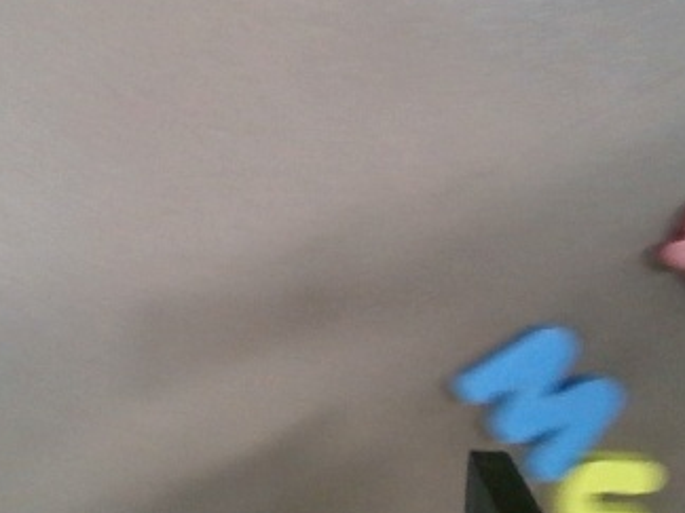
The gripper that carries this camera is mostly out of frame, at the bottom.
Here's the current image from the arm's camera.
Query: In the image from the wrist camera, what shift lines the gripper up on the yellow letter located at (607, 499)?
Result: 4.0 inches right; 1.2 inches down
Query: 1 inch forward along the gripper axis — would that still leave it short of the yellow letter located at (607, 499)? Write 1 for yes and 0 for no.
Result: 1
